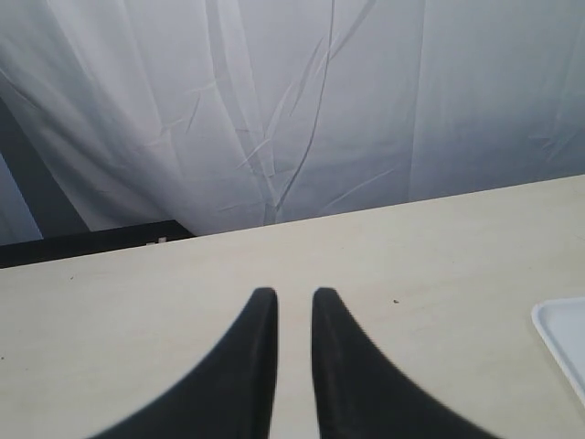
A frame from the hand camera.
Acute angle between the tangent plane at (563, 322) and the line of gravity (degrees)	89 deg
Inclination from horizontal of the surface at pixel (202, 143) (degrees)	87 deg
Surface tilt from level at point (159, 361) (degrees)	0 deg
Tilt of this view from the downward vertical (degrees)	54 deg
